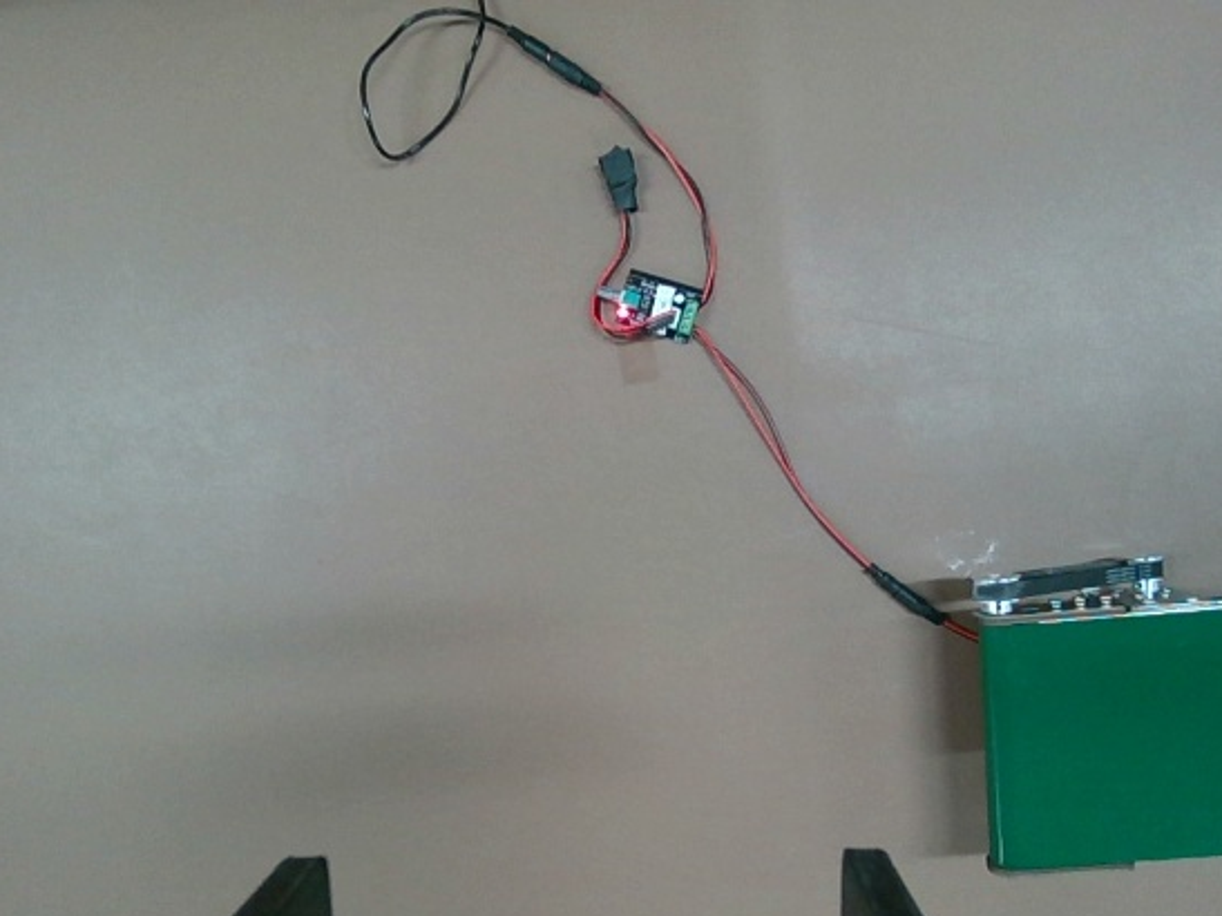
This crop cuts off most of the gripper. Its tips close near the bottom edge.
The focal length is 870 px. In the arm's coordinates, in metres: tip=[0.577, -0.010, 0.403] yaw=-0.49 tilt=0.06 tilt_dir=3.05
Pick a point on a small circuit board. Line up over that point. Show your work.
Small circuit board: pixel (651, 296)
Where the gripper would land: (666, 569)
Gap right in the picture ≈ -0.006 m
Gap up in the picture ≈ 0.177 m
Picture right, in the arm's axes = (cos(yaw), sin(yaw)) = (cos(-0.49), sin(-0.49)) = (0.882, -0.471)
Picture up, in the arm's axes = (-sin(yaw), cos(yaw)) = (0.471, 0.882)
Move = gap right × picture right + gap up × picture up = -0.006 × (0.882, -0.471) + 0.177 × (0.471, 0.882) = (0.078, 0.159) m
Target = tip + move = (0.577, -0.010) + (0.078, 0.159) = (0.655, 0.149) m
Length of the move = √(0.078² + 0.159²) = 0.177 m
Lined up before the move (within 0.02 m)? 0.177 ≥ 0.02, so no
